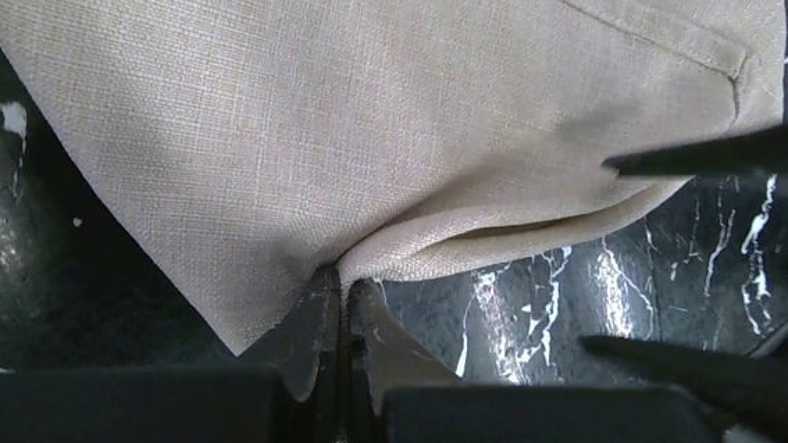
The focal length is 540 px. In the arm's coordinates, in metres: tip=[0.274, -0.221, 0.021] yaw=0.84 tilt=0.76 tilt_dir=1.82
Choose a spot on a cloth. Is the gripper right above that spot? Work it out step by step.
Cloth: pixel (380, 75)
Spot straight below the gripper: (349, 283)
Gap right in the picture: about 0.011 m
Gap up in the picture: about 0.055 m
Picture right, in the arm's axes = (cos(yaw), sin(yaw)) = (cos(0.84), sin(0.84)) = (0.667, 0.745)
Picture up, in the arm's axes = (-sin(yaw), cos(yaw)) = (-0.745, 0.667)
Move = gap right * picture right + gap up * picture up = 0.011 * (0.667, 0.745) + 0.055 * (-0.745, 0.667) = (-0.034, 0.045) m
New position = tip + move = (0.274, -0.221) + (-0.034, 0.045) = (0.240, -0.176) m
Distance to move = sqrt((-0.034)^2 + 0.045^2) = 0.056 m
Lined up (within 0.02 m)? 0.056 >= 0.02, so no
